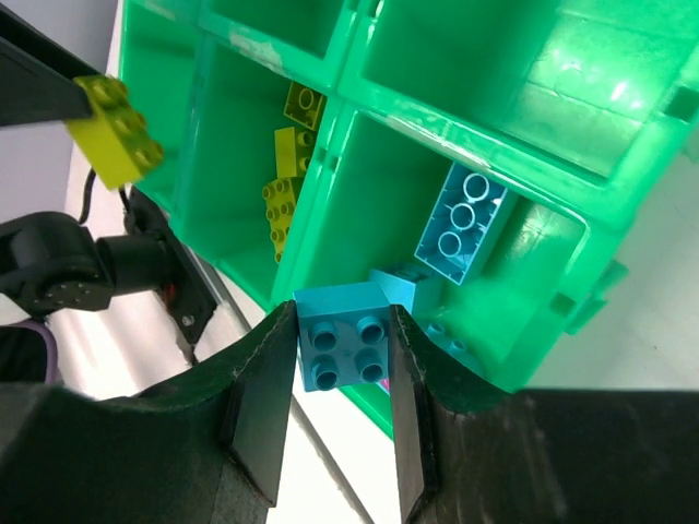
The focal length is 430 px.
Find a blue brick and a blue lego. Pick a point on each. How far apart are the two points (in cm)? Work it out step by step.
Blue brick: at (411, 286), depth ≈ 22.8 cm
Blue lego: at (474, 206), depth ≈ 21.2 cm
Difference across the image ≈ 5.0 cm
Depth difference = 22.8 − 21.2 = 1.6 cm
Total distance = √(difference across the image² + depth difference²) = √(5.0² + 1.6²) = 5.2 cm
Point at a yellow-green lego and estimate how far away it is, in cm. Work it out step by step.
Position in the image: (115, 142)
Opposite edges: (79, 146), (136, 112)
Span in the image = √((136 − 79)² + (146 − 112)²) = 66 px
Physical span ≈ 3.1 cm
Depth = focal length × physical span ÷ span in the image = 430 × 3.1 ÷ 66 = 20.2 cm
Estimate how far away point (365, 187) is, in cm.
20.7
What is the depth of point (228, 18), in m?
0.238
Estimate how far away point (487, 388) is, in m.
0.078
